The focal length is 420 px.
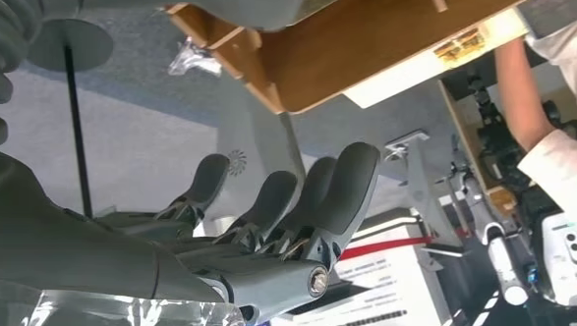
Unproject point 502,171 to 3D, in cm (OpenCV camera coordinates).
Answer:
(103.5, 4.1, 202.0)

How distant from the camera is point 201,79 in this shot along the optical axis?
1.771 m

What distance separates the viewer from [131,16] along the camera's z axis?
4.487ft

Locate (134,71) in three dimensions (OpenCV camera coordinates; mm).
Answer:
(-585, -349, 1611)

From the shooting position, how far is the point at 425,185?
3.484m

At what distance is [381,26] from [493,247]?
6.367 ft

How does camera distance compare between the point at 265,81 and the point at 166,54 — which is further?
the point at 166,54

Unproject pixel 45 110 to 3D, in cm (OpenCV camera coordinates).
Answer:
(-92.3, -20.0, 161.0)

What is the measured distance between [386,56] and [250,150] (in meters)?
1.215

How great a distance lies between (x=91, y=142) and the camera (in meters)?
1.958

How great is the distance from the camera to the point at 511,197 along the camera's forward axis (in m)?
2.136

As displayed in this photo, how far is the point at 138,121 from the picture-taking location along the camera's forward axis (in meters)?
1.919

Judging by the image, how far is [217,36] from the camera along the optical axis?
203 mm

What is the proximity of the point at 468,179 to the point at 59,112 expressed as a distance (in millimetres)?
1858

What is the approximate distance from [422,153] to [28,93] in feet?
9.293

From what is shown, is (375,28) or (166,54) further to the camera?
(166,54)

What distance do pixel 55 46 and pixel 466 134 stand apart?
183.5 centimetres

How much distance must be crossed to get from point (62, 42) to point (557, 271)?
205.3 cm

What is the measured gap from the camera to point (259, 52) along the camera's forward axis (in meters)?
0.249

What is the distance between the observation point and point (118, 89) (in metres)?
1.686
